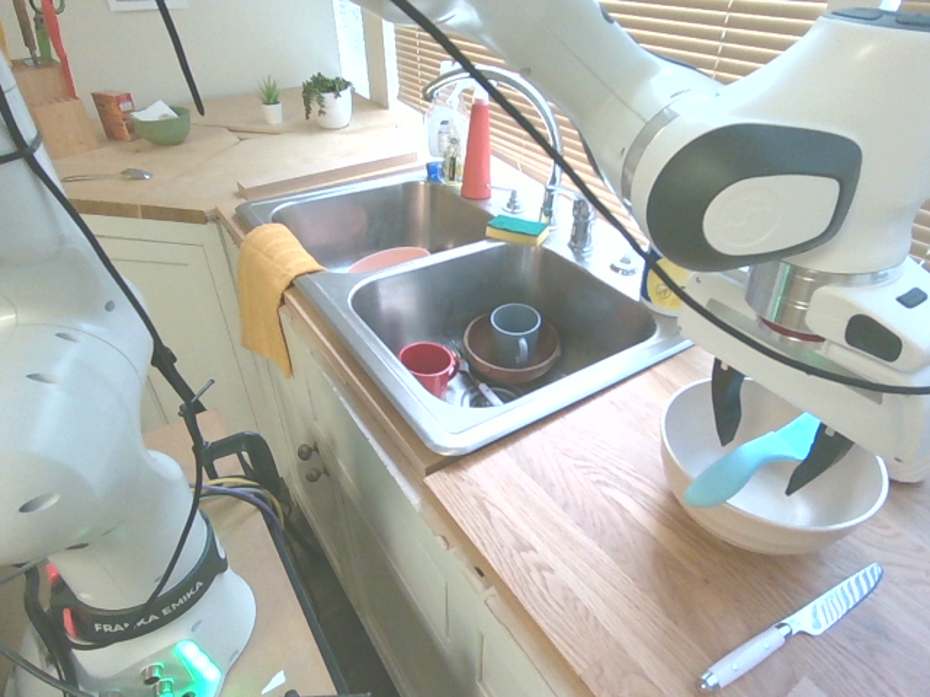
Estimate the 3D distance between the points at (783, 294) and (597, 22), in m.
0.207
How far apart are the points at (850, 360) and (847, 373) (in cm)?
1.7
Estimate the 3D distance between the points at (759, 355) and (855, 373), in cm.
7.0
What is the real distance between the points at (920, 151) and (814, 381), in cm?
16.4
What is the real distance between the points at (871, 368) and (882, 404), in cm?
3.1
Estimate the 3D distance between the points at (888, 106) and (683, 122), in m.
0.096
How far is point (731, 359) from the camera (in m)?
0.462
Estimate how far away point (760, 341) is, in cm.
42.9
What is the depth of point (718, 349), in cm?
47.0
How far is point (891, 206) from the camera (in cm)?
31.1
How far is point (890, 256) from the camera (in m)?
0.331
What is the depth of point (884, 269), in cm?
33.7
